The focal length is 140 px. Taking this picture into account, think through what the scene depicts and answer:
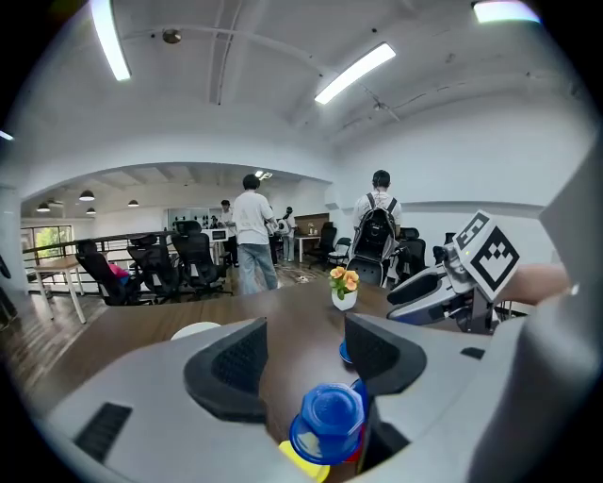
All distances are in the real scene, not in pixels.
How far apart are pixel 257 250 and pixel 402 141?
2.869 meters

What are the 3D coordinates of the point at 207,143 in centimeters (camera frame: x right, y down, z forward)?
(-160.5, -169.2, 181.6)

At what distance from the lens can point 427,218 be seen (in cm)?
178.6

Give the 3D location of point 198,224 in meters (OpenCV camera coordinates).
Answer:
(-1.132, -0.213, 1.319)

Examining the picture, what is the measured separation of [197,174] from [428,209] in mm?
6551

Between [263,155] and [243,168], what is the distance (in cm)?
43.8

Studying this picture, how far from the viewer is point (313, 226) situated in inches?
170.39

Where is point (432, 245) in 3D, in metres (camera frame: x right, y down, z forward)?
(1.991, 0.016, 1.745)

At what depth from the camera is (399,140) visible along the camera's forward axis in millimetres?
1851

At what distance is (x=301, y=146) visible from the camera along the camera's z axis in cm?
264.6

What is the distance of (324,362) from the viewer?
25.1 cm

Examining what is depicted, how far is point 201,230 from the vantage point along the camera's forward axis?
135.8 centimetres

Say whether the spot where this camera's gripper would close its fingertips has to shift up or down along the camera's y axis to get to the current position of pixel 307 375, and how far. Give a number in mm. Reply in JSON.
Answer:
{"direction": "down", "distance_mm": 204}

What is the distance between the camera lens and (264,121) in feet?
7.198

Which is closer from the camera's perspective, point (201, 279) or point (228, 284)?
point (201, 279)

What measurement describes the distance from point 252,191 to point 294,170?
1472 millimetres

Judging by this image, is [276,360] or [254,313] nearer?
[276,360]

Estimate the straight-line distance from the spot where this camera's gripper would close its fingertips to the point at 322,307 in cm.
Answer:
41.2

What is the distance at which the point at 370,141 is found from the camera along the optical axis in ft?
7.559

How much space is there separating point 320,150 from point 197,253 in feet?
10.278

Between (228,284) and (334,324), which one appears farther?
(228,284)

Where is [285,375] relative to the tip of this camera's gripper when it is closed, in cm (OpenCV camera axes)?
(-4.4, 20.4, 10.9)

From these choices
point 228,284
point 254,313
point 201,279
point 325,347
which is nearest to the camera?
point 325,347

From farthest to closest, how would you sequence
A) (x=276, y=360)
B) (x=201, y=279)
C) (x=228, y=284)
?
(x=228, y=284) > (x=201, y=279) > (x=276, y=360)

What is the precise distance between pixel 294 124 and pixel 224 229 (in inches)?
101.49

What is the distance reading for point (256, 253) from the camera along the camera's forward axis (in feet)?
5.254

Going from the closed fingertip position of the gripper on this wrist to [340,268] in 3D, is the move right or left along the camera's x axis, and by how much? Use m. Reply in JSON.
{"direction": "right", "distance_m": 0.113}
